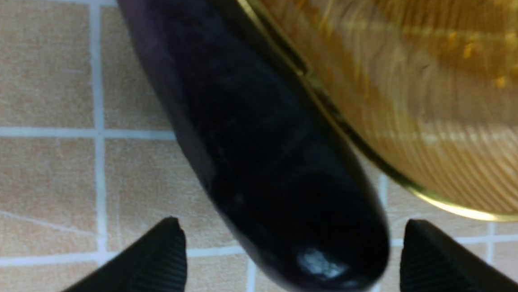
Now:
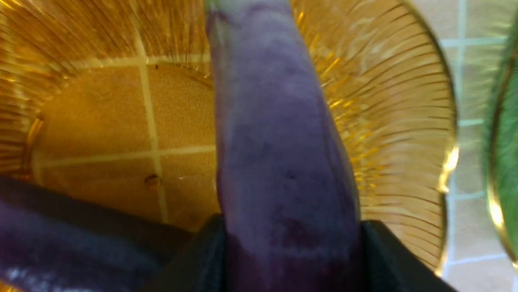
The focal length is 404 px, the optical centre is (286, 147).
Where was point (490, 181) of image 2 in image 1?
out of view
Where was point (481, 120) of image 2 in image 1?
out of view
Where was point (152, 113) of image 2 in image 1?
out of view
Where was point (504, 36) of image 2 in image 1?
out of view
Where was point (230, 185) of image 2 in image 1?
moved
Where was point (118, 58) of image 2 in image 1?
out of view
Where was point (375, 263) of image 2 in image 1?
on the gripper
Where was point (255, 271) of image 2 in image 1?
moved
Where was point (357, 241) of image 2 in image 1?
on the gripper
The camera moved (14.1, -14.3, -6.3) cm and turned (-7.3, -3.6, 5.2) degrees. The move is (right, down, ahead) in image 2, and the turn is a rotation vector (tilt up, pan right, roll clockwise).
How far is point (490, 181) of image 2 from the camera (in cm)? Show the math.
In image 1: out of view, so can't triangulate
Depth: about 21.6 cm
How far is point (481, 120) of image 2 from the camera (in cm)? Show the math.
In image 1: out of view, so can't triangulate
Depth: about 21.0 cm
